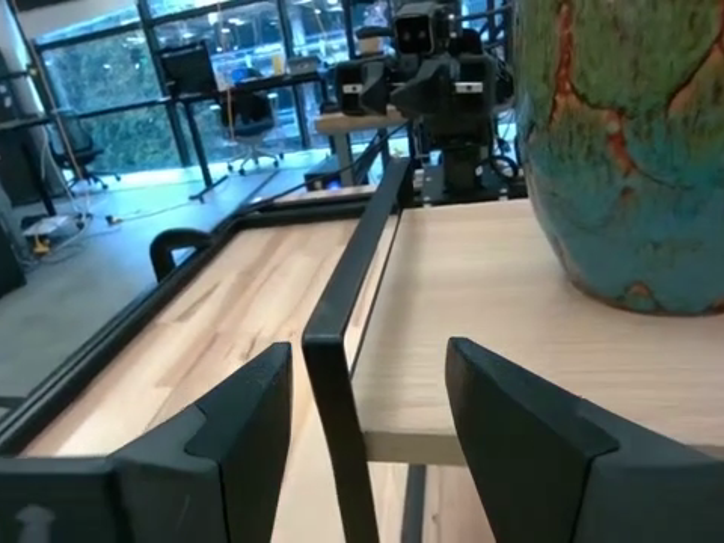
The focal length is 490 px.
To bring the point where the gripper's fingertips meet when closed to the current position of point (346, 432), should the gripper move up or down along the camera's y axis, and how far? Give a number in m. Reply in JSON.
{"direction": "down", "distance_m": 0.024}

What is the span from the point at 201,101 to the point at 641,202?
4.717 metres

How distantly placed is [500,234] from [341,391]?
15.9 centimetres

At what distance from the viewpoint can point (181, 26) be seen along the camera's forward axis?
4.101 metres

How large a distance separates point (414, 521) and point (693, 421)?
0.641 ft

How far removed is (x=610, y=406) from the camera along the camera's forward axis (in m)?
0.135

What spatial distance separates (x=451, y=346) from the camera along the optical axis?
0.345ft

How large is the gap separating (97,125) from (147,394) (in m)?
5.058

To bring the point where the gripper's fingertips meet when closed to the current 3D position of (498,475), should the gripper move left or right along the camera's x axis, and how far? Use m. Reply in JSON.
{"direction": "right", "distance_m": 0.022}

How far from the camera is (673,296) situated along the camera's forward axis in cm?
16.0

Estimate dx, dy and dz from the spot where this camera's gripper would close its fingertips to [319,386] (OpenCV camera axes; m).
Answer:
(-0.012, 0.010, 0.019)

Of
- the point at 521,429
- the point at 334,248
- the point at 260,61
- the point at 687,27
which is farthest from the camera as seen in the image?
the point at 260,61

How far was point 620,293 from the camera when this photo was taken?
170mm

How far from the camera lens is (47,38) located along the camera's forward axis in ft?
13.815

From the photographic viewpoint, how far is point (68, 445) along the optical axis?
0.384m

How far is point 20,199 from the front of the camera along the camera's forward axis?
4.349m

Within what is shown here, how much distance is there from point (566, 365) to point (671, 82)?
81 mm

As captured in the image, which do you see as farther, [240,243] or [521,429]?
[240,243]

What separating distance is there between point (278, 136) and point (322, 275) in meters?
4.113

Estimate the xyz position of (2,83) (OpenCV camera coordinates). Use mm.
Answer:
(-3169, -1658, 4020)

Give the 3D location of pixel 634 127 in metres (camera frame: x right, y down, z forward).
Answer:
(0.070, -0.037, 0.131)

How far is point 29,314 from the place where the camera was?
2.967 meters

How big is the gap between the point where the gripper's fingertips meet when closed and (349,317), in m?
0.024

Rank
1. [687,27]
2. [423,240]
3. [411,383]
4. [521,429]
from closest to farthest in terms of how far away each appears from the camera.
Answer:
[521,429], [687,27], [411,383], [423,240]

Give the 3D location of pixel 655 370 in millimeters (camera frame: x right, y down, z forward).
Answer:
(83, 28, 146)

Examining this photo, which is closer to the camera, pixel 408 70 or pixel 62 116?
pixel 408 70
